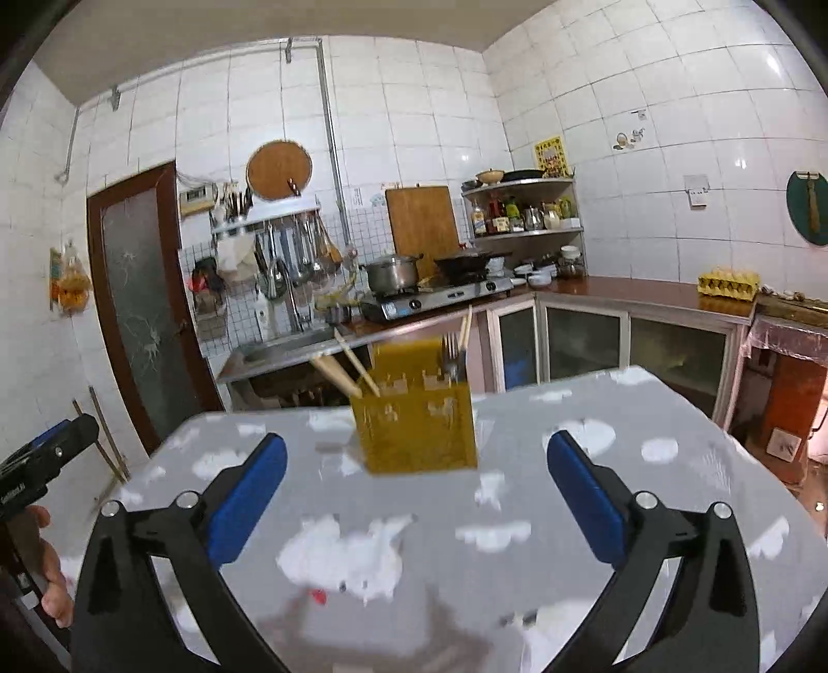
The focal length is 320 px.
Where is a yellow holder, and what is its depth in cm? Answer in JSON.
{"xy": [417, 433], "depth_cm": 39.5}
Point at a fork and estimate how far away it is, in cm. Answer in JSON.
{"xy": [452, 355], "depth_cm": 43.3}
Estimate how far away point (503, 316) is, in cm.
151.0
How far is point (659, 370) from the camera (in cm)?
103.2
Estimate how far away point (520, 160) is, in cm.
200.1
